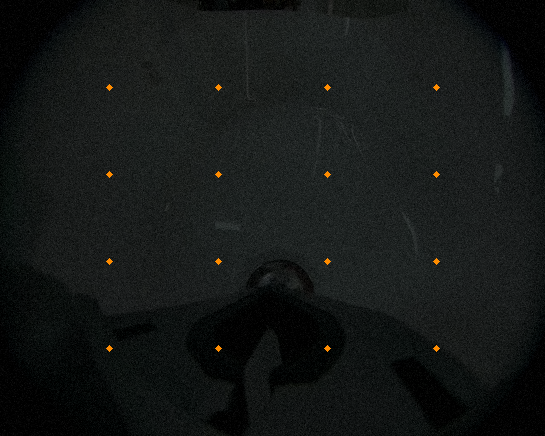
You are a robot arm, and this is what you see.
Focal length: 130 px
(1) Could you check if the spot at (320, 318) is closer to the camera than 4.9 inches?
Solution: yes
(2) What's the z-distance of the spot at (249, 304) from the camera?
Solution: ~3.2 inches
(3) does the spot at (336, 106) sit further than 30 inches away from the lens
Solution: no
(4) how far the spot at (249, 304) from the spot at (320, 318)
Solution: ~1.9 inches
